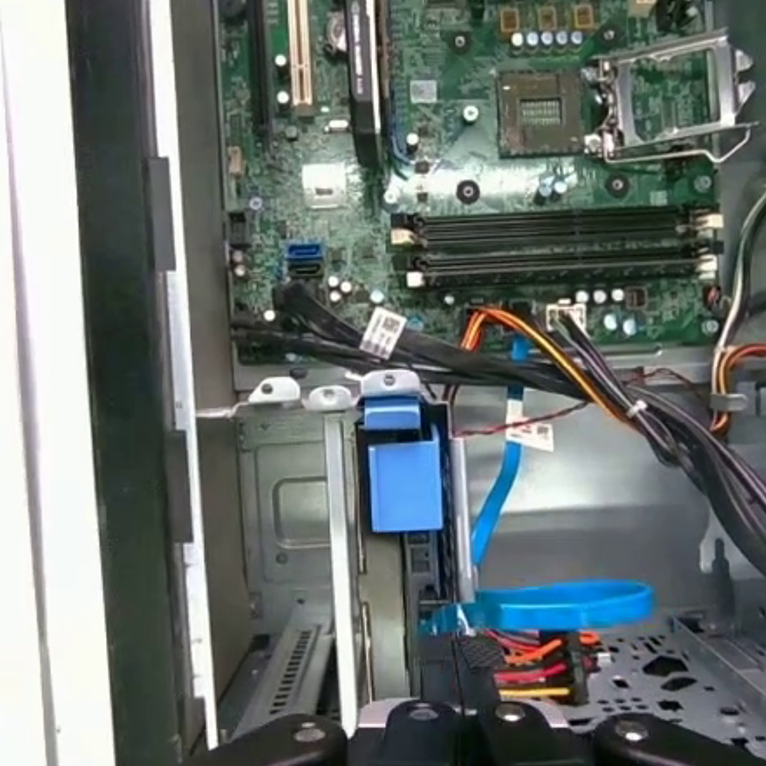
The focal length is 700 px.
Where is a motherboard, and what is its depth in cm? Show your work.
Location: (419, 171)
Edge pixels: (225, 163), (711, 163)
Apparent size = 711 - 225 = 486 px
True size: about 24.1 cm
Distance from the camera = focal length * true size / apparent size = 700 * 24.1 / 486 = 34.7 cm
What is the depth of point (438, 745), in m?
0.105
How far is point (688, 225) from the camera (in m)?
0.335
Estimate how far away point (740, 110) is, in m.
0.324
